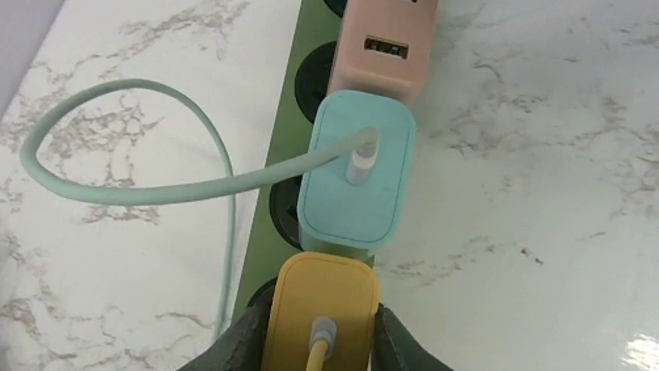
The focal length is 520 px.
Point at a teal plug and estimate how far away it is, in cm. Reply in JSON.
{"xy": [347, 207], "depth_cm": 13.7}
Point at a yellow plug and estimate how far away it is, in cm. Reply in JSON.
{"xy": [319, 286], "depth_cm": 13.3}
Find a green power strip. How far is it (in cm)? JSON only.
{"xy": [319, 24], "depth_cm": 18.4}
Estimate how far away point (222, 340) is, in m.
0.116
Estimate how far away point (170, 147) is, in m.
0.258
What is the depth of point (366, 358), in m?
0.132
